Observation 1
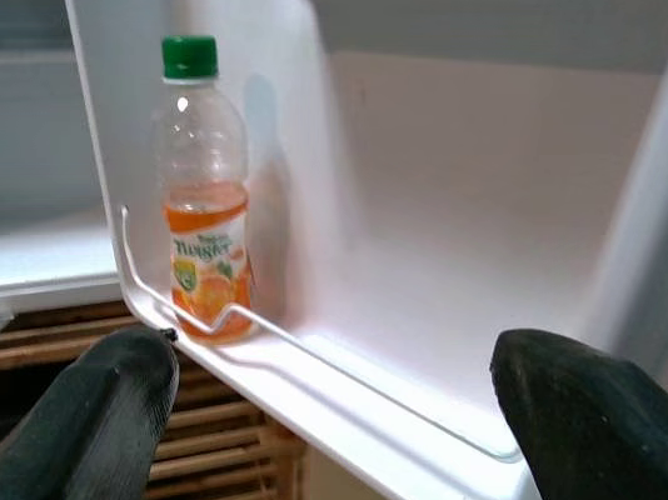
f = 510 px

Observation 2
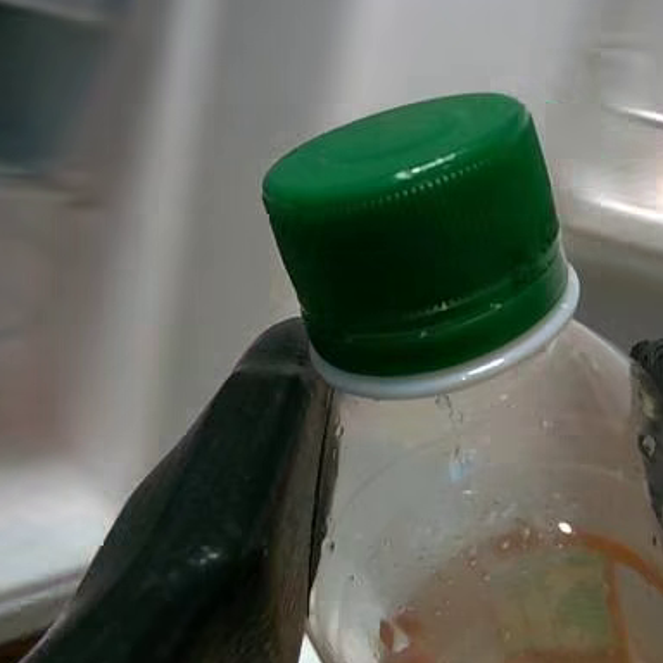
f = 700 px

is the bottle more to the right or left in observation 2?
right
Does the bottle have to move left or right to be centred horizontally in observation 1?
right
